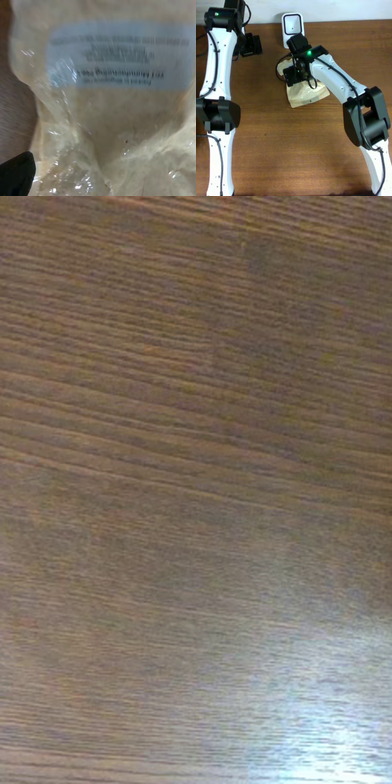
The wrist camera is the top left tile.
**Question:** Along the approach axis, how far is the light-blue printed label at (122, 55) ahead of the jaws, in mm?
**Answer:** 46

